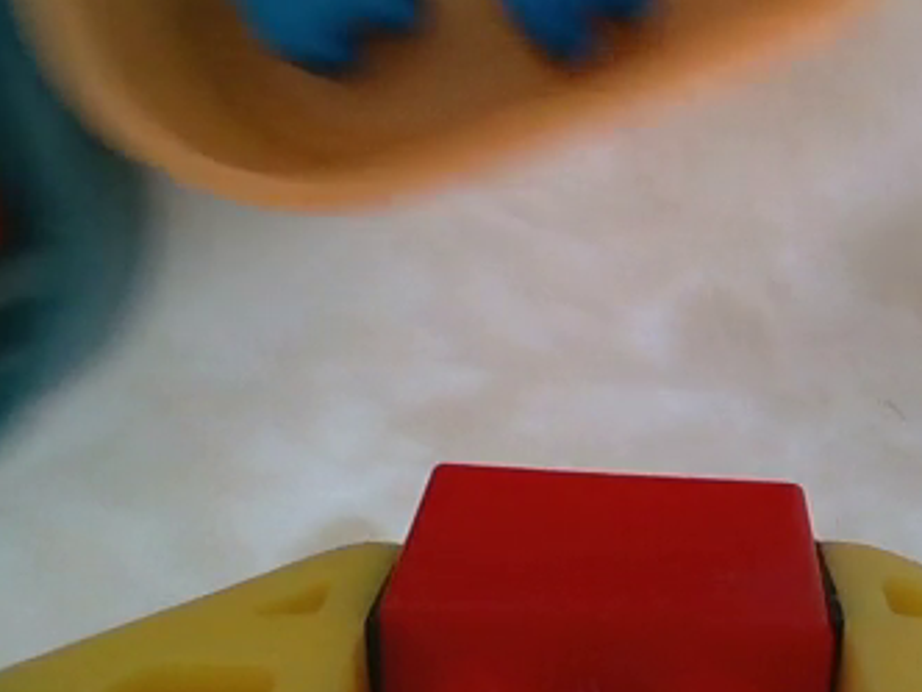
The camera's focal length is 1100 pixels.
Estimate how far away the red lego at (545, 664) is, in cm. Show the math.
Real size ≈ 3.1 cm
Edge pixels: (376, 664), (831, 664)
Size in the image = 831 - 376 = 455 px
Distance = focal length · real size / size in the image = 1100 · 3.1 / 455 = 7.5 cm
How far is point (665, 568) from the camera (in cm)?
7.7
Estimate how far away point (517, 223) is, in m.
0.248
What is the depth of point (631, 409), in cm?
24.7
